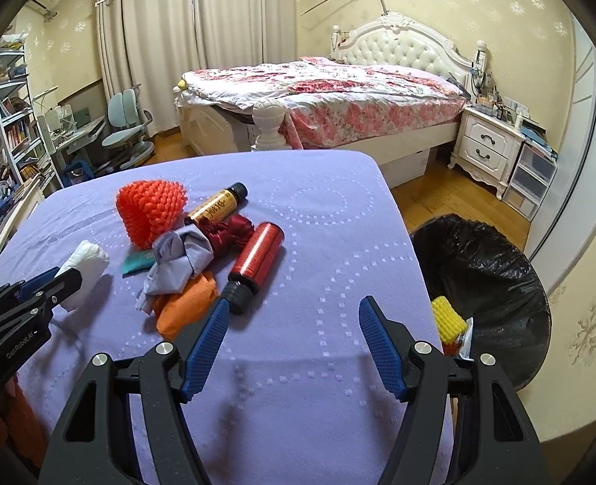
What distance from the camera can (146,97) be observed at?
1.935m

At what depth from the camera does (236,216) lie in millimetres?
198

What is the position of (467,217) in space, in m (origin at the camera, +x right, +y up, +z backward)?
(1.057, 0.152, -1.210)

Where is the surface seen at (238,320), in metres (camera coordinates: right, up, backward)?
(-0.039, -0.052, -0.149)

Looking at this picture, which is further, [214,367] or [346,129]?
[346,129]

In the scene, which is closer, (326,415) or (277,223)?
(326,415)

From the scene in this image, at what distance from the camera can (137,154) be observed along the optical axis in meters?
1.902

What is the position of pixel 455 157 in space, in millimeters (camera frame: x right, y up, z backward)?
(1278, 685, -1537)

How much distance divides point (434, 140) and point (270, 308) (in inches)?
65.32

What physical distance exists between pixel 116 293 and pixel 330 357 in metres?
0.184

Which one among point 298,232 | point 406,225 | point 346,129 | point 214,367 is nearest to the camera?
point 214,367

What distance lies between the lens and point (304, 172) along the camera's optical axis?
0.913 feet

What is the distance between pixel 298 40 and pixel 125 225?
3674 millimetres

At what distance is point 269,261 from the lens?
0.170 metres

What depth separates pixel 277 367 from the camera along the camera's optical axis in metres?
0.125

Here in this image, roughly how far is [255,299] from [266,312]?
1.4 centimetres

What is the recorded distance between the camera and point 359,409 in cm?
10.4

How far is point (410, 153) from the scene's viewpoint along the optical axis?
4.084 feet

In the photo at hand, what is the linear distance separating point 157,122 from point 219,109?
2080 mm

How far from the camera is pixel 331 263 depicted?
17.9 cm

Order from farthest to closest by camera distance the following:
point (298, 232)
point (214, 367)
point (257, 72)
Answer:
point (257, 72) > point (298, 232) > point (214, 367)

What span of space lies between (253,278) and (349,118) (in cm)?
86.0

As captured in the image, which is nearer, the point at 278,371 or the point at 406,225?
the point at 278,371
